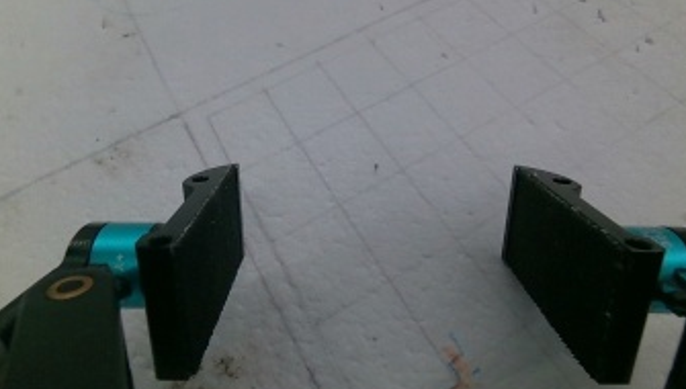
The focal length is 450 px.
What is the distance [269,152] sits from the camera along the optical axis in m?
0.130

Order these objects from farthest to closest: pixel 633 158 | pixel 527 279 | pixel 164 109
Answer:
pixel 164 109, pixel 633 158, pixel 527 279

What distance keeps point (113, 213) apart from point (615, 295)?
0.119 m

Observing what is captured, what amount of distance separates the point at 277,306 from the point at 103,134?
3.19 inches

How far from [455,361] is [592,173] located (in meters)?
0.063

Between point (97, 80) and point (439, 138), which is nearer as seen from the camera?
point (439, 138)

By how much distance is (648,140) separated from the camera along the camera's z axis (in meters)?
0.123

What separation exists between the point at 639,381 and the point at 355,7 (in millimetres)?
137

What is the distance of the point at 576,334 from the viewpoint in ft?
0.240

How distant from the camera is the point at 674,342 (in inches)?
3.66

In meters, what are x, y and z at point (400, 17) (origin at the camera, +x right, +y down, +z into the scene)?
(0.020, -0.062, 0.154)

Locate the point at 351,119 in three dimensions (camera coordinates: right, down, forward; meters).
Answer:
(0.002, -0.023, 0.134)

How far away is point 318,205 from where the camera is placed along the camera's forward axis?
0.394 ft

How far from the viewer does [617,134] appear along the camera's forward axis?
0.125 metres

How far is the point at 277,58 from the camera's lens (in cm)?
14.9

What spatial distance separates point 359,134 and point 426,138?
0.064ft

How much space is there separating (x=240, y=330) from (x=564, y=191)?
0.076 metres

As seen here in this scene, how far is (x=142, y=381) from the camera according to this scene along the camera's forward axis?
95 millimetres

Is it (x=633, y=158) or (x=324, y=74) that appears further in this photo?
(x=324, y=74)

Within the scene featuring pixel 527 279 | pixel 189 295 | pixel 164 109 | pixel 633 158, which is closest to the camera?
pixel 189 295

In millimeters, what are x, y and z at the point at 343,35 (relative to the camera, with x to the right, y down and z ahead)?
(0, -55, 152)

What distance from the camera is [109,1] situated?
0.562 ft

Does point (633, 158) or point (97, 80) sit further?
point (97, 80)
